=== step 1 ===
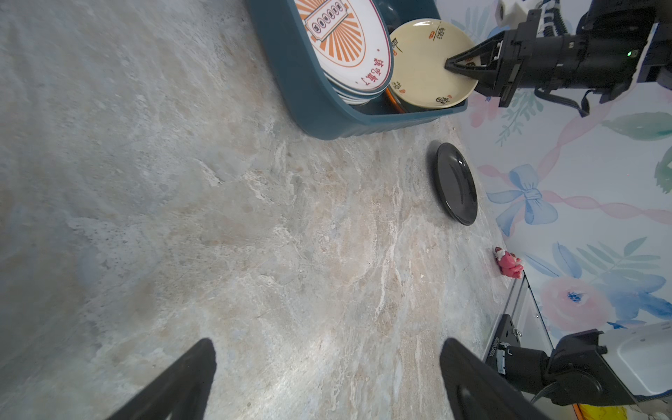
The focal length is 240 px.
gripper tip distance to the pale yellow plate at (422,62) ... 16.8 in.
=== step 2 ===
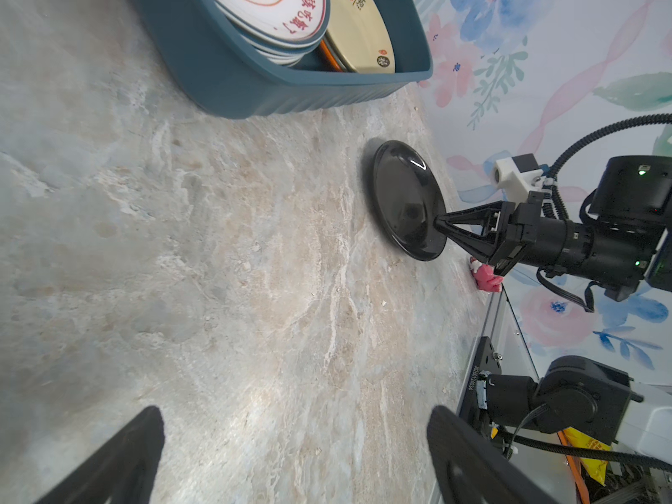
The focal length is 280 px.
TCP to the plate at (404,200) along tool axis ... 12.2 in.
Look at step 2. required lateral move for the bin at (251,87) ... Left.
